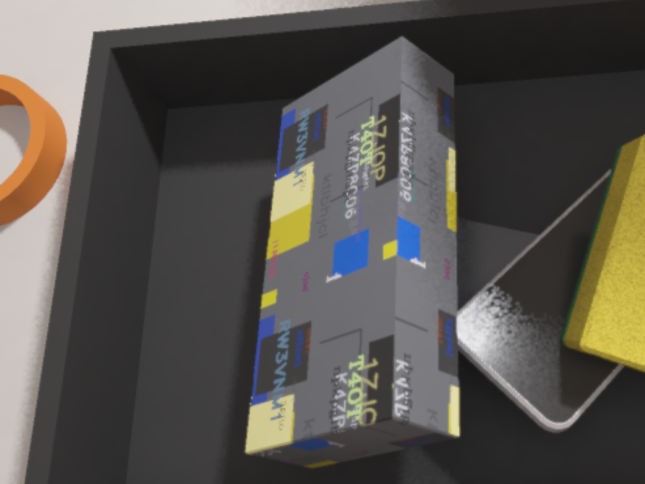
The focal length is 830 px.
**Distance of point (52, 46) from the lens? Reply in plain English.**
57.5 cm, roughly.

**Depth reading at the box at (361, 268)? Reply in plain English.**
Approximately 35.3 cm.

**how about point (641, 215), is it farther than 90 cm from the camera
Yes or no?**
No.

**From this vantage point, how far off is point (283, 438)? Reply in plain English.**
Maybe 35.3 cm.

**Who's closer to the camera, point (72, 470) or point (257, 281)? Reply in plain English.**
Point (72, 470), it seems.

